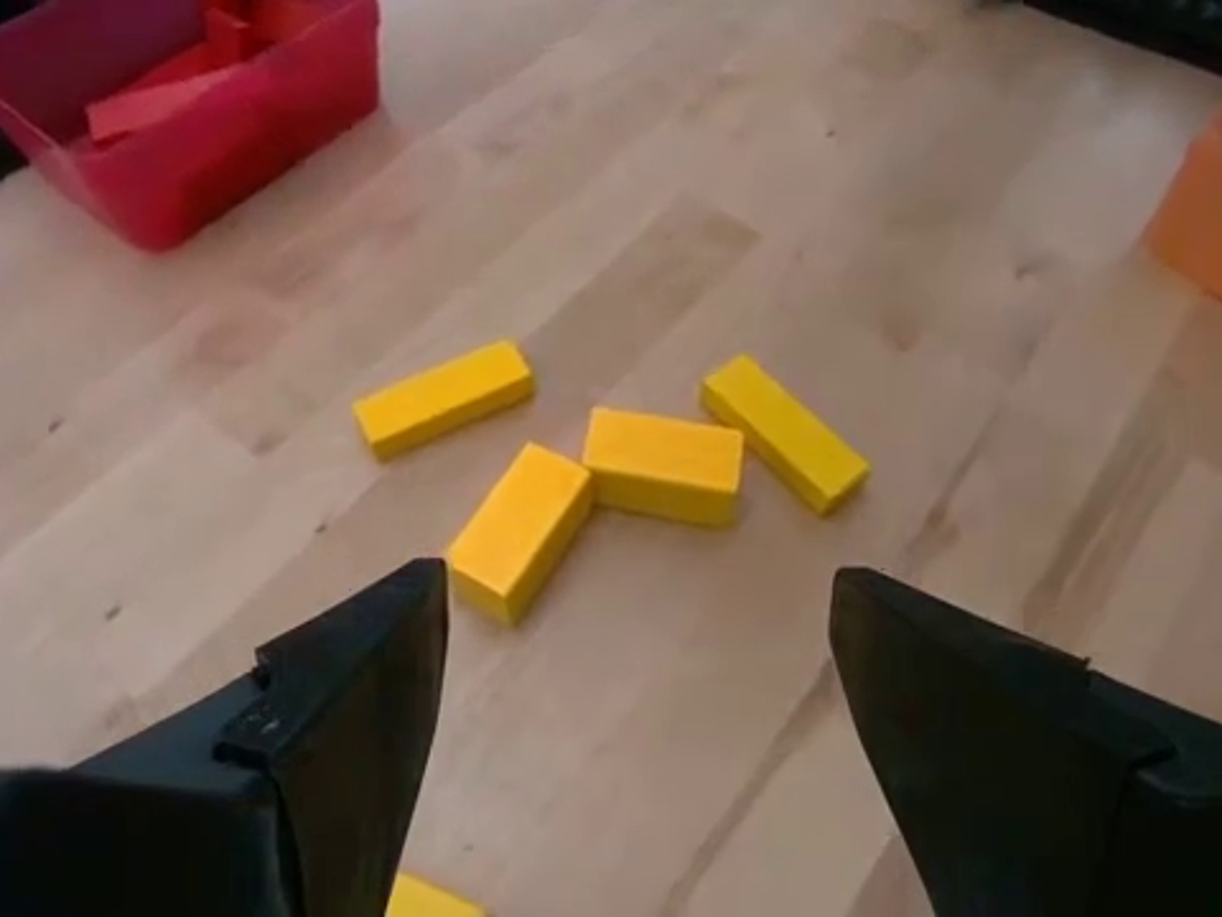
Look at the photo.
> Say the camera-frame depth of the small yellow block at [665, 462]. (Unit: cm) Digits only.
31.6
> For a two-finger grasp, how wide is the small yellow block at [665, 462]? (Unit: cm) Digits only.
3.8
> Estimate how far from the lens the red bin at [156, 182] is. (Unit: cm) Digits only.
39.0
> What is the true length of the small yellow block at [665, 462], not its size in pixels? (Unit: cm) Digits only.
6.0
